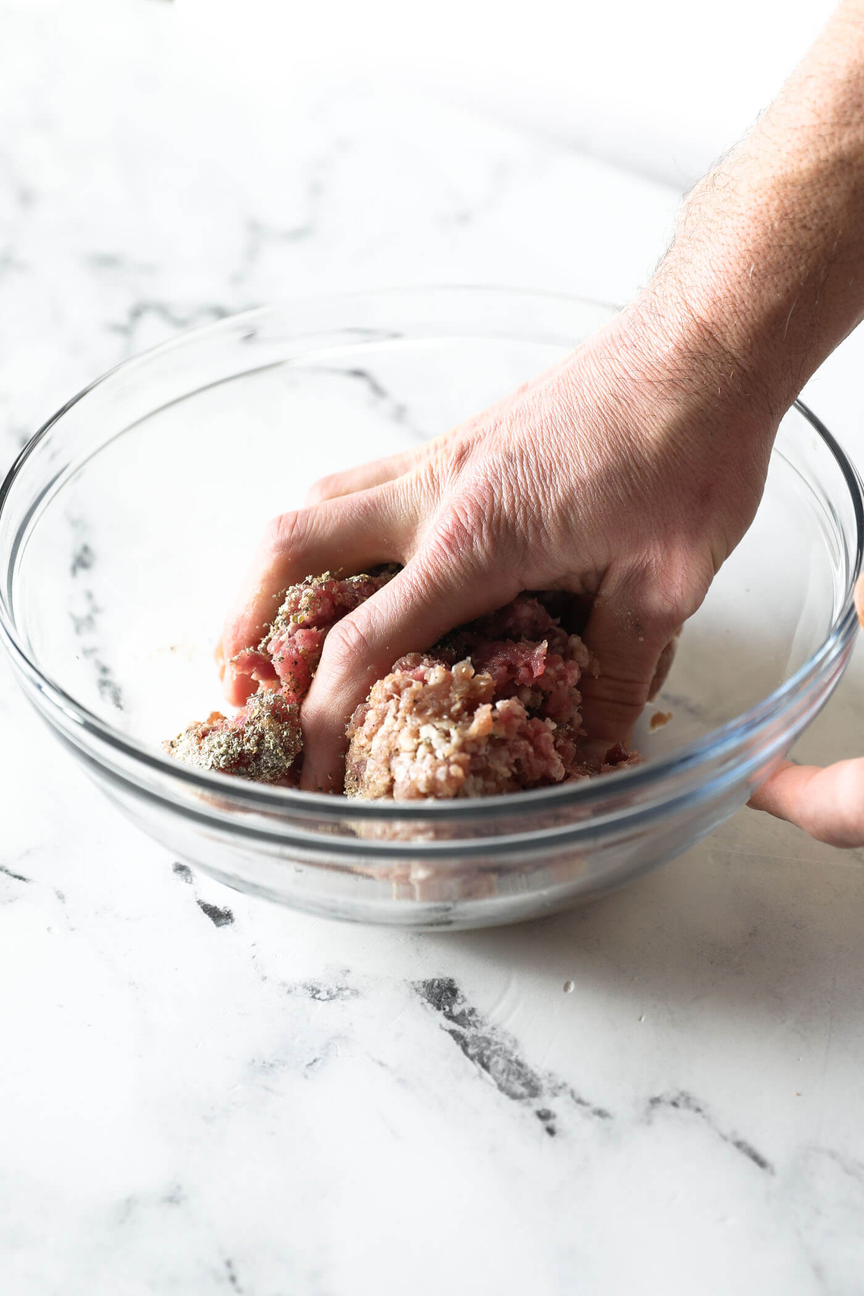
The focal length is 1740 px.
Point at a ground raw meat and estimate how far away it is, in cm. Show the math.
Pixel: (419, 704)
Edges: (170, 743), (636, 758)
Size in the image = sqrt((636 - 170)^2 + (758 - 743)^2) = 466 px
Actual size: about 13.0 cm
Distance from the camera = focal length * actual size / size in the image = 1740 * 13.0 / 466 = 48.5 cm
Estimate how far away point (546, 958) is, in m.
0.487
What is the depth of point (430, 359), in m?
0.653
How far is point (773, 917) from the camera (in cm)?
49.5
